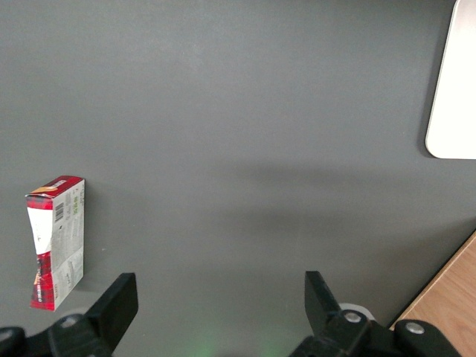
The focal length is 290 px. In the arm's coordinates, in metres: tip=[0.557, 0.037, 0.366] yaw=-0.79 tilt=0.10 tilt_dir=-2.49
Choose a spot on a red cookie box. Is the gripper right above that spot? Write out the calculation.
Red cookie box: at (57, 242)
Going straight down, the gripper lands at: (234, 158)
Gap right in the picture ≈ -0.290 m
Gap up in the picture ≈ -0.121 m
Picture right, in the arm's axes = (cos(yaw), sin(yaw)) = (cos(-0.79), sin(-0.79)) = (0.704, -0.710)
Picture up, in the arm's axes = (-sin(yaw), cos(yaw)) = (0.710, 0.704)
Move = gap right × picture right + gap up × picture up = -0.290 × (0.704, -0.710) + (-0.121) × (0.710, 0.704) = (-0.290, 0.121) m
Target = tip + move = (0.557, 0.037) + (-0.290, 0.121) = (0.267, 0.158) m
Length of the move = √((-0.290)² + 0.121²) = 0.314 m
Lined up (within 0.02 m)? 0.314 ≥ 0.02, so no
